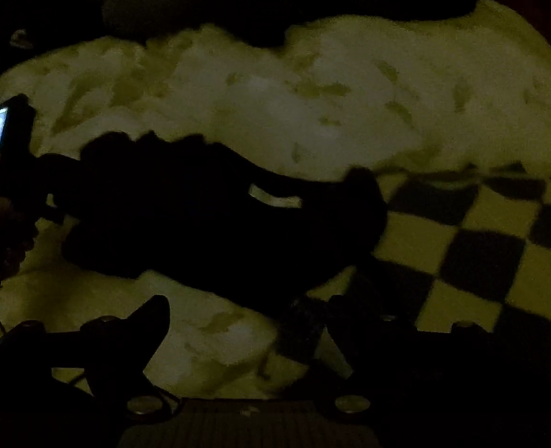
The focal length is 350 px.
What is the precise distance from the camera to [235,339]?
0.30 m

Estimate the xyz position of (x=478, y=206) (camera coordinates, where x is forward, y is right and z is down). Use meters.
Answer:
(0.229, 0.150, -0.013)

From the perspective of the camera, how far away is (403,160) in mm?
323

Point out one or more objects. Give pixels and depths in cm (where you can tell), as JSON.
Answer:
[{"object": "bed", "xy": [332, 99], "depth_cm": 35.1}, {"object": "dark garment", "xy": [218, 212]}]

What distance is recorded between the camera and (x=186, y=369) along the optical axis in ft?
0.99

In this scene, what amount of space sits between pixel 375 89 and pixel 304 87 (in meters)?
0.08

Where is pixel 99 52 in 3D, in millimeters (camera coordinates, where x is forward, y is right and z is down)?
(451, -268, -270)

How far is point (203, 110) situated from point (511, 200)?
339 millimetres

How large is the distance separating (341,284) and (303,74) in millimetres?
241

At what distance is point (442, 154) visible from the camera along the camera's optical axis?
1.051ft

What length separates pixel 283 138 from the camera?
1.173ft

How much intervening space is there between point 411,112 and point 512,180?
0.14 meters

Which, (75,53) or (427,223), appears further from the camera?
(75,53)

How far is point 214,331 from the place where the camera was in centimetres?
31.3

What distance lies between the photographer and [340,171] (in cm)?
33.3

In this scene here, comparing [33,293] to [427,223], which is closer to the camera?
[427,223]

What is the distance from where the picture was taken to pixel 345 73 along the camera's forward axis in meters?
0.35
